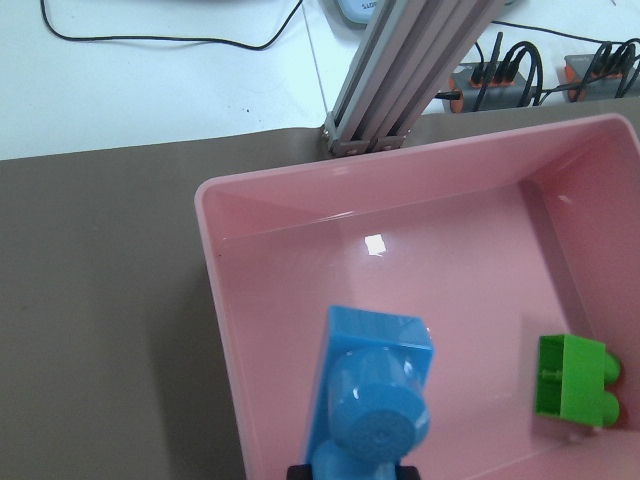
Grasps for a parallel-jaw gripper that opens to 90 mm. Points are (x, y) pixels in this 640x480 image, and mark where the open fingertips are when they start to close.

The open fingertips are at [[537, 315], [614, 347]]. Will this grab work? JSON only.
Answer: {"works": false, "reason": "slips"}

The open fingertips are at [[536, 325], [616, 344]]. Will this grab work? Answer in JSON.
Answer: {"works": false, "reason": "blocked"}

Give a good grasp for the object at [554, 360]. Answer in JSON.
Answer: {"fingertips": [[532, 371], [614, 392]]}

